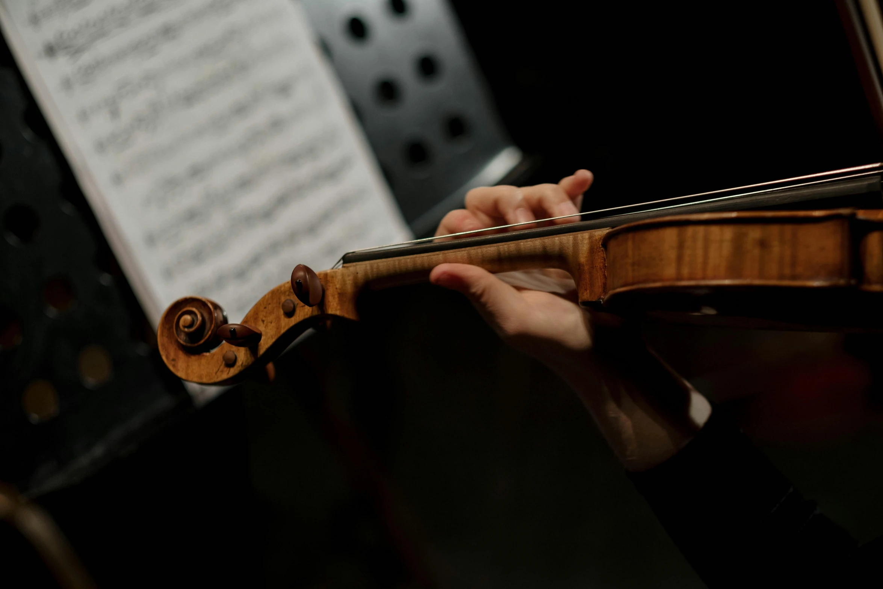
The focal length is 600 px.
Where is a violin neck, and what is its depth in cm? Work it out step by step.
Pixel: (481, 255)
Edge pixels: (325, 282), (603, 253)
Span in the image = sqrt((603 - 325)^2 + (282 - 253)^2) = 280 px
Real span ≈ 12.7 cm
Distance = focal length * real span / span in the image = 600 * 12.7 / 280 = 27.2 cm
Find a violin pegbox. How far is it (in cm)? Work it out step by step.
Pixel: (245, 340)
Edge pixels: (163, 359), (336, 291)
Span in the image = sqrt((336 - 163)^2 + (359 - 291)^2) = 186 px
Real span ≈ 9.1 cm
Distance = focal length * real span / span in the image = 600 * 9.1 / 186 = 29.4 cm
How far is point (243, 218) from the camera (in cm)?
42.3
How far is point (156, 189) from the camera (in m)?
0.409
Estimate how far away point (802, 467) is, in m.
0.394
